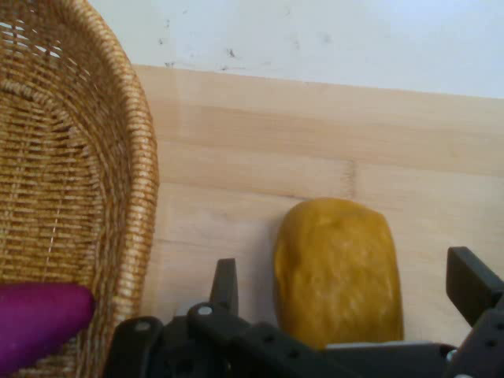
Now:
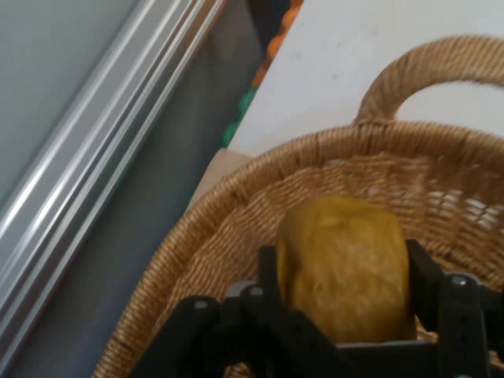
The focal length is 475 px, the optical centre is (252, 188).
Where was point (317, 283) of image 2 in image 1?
moved
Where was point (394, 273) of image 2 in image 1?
moved
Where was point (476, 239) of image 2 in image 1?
[11, 61]
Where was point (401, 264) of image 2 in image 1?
moved
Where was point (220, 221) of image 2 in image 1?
out of view
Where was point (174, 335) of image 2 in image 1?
on the gripper
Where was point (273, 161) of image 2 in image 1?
out of view
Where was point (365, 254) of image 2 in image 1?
moved
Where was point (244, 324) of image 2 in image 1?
on the gripper
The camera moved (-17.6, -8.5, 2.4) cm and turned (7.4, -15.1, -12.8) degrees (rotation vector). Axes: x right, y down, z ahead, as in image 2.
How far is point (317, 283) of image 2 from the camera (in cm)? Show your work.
Same point in image 1: it moved, so can't triangulate
Depth ≈ 15.3 cm
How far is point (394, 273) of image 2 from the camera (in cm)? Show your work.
Same point in image 1: it moved, so can't triangulate
Depth ≈ 15.6 cm
